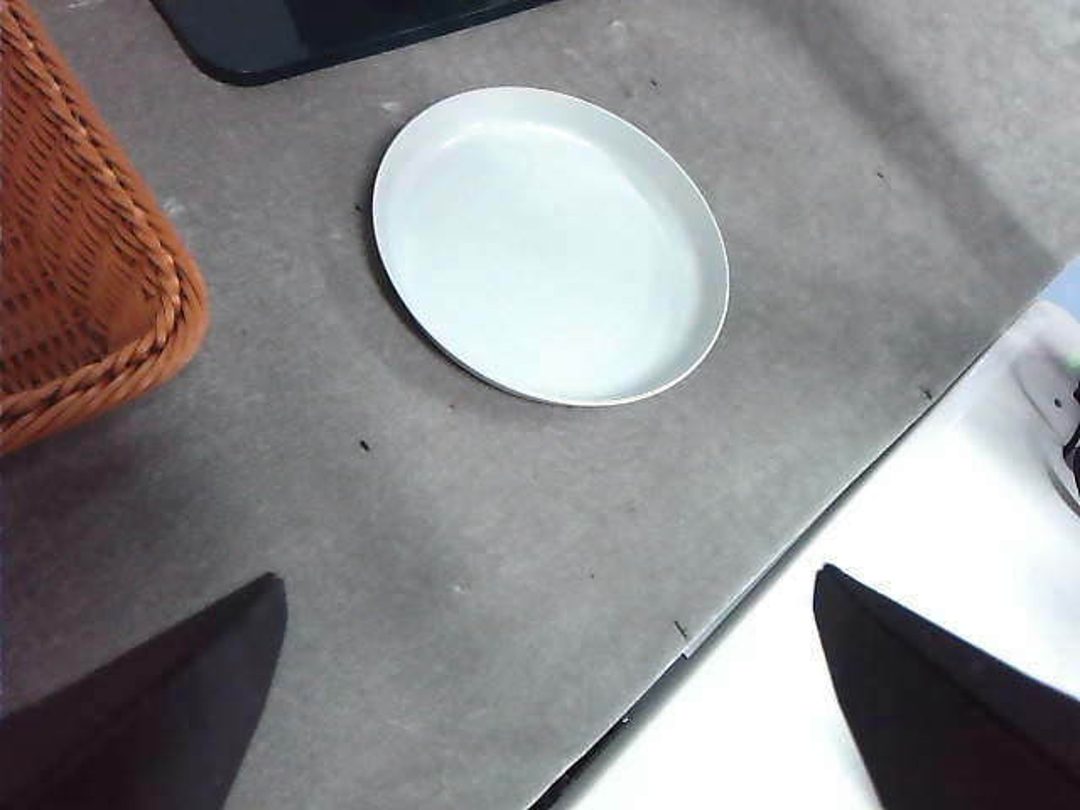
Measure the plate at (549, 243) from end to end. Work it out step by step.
Real size ≈ 18.8 cm
Edges: (418, 114), (683, 379)
Size in pixels = √((683 - 418)² + (379 - 114)²) = 375 px
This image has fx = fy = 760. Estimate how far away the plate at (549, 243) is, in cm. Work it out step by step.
Depth = focal length · real size / size in pixels = 760 · 18.8 / 375 = 38.1 cm
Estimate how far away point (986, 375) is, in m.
0.481
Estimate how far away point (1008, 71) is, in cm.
63.3
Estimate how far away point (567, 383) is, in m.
0.368
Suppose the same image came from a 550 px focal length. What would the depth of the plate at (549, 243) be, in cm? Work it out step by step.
Depth = focal length · real size / size in pixels = 550 · 18.8 / 375 = 27.6 cm
